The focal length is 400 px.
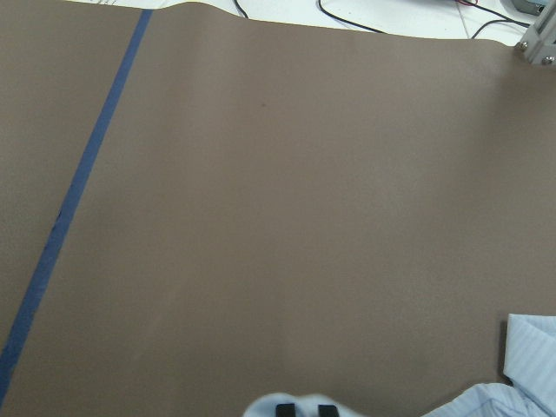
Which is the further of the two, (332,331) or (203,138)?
(203,138)

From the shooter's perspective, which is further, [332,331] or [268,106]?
[268,106]

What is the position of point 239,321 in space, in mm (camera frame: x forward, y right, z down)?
(234, -23, 64)

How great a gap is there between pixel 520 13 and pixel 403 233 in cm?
57.6

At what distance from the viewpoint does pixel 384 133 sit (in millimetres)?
325

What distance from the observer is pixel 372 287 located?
0.827 feet

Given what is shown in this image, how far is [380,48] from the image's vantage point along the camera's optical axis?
38.6cm

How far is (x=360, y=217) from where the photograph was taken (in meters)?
0.28

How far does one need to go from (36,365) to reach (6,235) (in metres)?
0.09

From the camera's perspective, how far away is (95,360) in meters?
0.22

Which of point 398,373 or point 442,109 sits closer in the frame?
point 398,373

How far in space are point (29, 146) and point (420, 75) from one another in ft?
1.08

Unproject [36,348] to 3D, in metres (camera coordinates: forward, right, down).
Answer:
(0.217, -0.131, 0.074)

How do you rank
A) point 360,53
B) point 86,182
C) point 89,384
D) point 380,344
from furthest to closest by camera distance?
point 360,53
point 86,182
point 380,344
point 89,384

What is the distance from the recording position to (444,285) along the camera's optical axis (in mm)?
257

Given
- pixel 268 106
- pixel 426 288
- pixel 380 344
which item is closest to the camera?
pixel 380 344

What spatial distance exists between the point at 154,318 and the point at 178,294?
1.9cm

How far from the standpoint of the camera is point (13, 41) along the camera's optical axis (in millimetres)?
350

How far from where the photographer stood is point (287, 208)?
0.28m

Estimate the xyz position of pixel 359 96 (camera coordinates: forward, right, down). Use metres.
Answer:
(0.347, 0.069, -0.098)

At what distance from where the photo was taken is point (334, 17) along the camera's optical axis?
1.941ft

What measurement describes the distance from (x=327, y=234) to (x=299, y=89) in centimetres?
14.2

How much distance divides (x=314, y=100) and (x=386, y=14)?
0.36m
